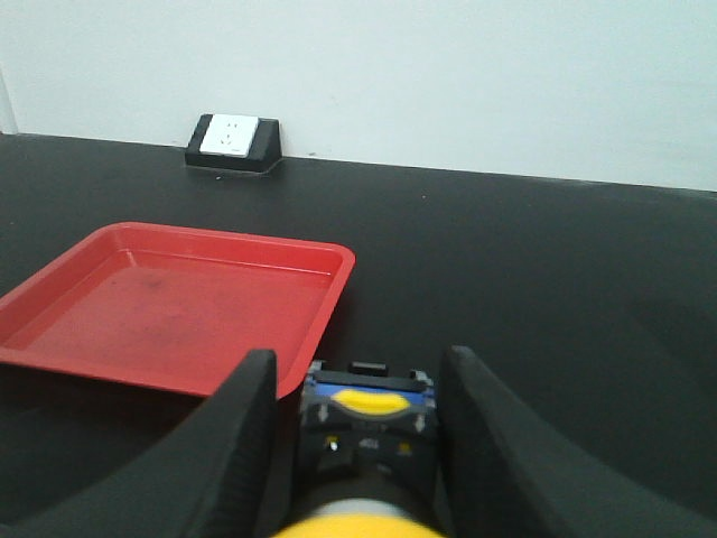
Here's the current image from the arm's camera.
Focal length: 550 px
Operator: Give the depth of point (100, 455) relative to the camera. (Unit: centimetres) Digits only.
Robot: 43.3
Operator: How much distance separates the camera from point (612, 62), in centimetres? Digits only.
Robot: 82.4
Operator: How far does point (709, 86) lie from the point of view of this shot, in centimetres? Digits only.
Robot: 81.0
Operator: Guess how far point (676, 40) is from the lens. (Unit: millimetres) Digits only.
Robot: 791
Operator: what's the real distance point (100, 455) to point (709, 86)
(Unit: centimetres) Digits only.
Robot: 89.9
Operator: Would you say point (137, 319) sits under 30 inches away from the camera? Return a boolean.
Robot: true
